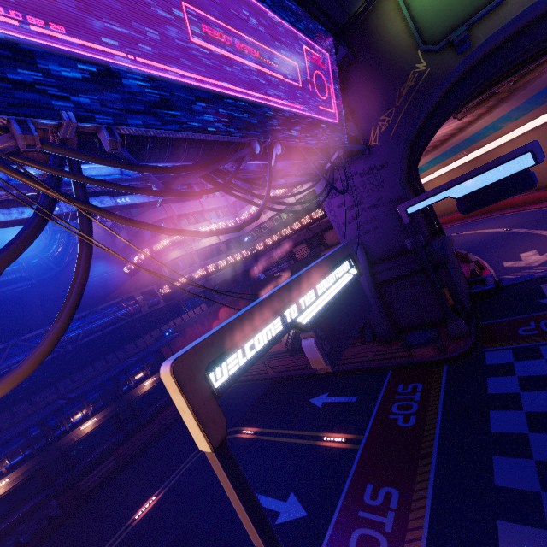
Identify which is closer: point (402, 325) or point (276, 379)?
point (402, 325)

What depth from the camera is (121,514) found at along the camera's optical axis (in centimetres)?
1353

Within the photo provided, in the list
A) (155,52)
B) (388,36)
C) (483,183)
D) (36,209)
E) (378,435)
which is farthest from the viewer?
(388,36)

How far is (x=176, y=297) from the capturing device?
31328 millimetres

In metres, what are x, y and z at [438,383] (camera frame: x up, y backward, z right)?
(-4.67, -11.64, 7.04)

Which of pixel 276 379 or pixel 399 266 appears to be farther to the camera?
pixel 276 379

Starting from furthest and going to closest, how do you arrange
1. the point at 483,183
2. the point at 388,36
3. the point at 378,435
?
the point at 388,36, the point at 483,183, the point at 378,435

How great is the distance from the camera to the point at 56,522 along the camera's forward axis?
15258 mm

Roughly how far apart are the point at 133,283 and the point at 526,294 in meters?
32.9

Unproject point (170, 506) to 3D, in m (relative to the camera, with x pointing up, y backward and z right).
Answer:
(-10.53, -12.37, -4.66)

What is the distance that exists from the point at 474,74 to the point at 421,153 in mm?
4637

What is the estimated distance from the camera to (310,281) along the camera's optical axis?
4.99 meters

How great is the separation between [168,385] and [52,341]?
211cm

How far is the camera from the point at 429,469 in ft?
27.5

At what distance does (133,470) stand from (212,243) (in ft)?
78.7

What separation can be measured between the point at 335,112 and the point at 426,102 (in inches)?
216

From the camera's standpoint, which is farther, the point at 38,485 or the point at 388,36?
the point at 38,485

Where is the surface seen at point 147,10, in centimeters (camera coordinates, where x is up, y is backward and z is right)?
(461, -479, -221)

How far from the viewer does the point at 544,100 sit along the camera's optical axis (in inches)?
962

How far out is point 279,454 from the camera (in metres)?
12.2

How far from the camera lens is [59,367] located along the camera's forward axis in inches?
800

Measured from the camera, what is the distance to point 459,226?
39.3m

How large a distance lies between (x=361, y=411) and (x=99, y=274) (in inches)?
1286
